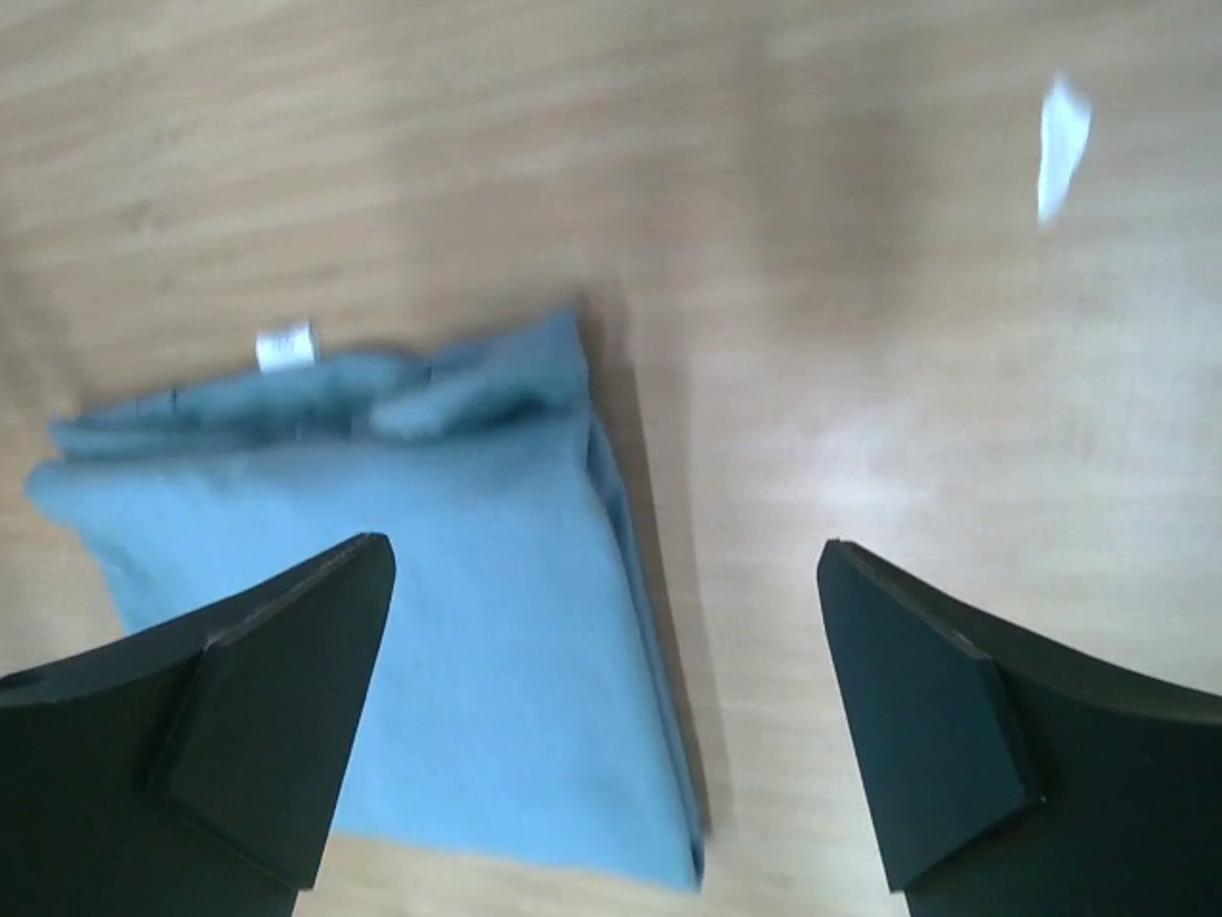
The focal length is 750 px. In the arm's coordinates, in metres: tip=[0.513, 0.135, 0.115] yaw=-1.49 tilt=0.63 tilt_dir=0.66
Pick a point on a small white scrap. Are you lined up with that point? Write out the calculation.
Small white scrap: at (1062, 138)
Spot straight below the gripper: (718, 415)
Gap right in the image ≈ 0.079 m
Gap up in the image ≈ 0.079 m
Image right, in the arm's axes = (cos(yaw), sin(yaw)) = (cos(-1.49), sin(-1.49)) = (0.081, -0.997)
Image up, in the arm's axes = (-sin(yaw), cos(yaw)) = (0.997, 0.081)
Move = gap right * image right + gap up * image up = 0.079 * (0.081, -0.997) + 0.079 * (0.997, 0.081) = (0.085, -0.072) m
Goal = tip + move = (0.513, 0.135) + (0.085, -0.072) = (0.598, 0.063) m
Length of the move = sqrt(0.085^2 + (-0.072)^2) = 0.111 m
Lined up (within 0.02 m)? 0.111 >= 0.02, so no
